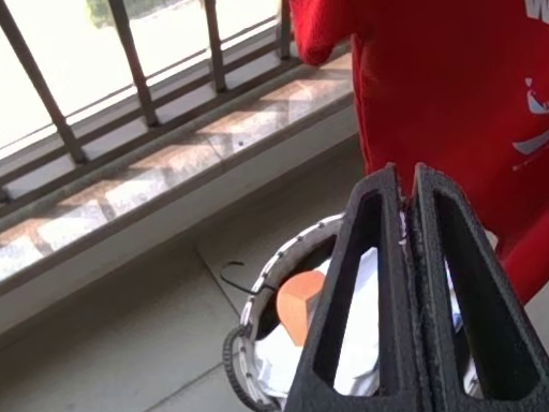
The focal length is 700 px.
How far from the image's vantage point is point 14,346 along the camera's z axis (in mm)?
1408

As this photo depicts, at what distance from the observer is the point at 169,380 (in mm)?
1362

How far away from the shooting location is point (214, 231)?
1507 millimetres

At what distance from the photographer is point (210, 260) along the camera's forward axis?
4.846ft

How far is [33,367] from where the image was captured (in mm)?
1385

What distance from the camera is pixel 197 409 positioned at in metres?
1.335

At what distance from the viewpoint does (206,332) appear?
140.4cm

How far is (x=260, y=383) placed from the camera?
108.9 centimetres

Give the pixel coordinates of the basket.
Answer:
[239,348]

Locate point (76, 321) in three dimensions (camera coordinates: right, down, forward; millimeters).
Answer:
(-388, 229, 1428)
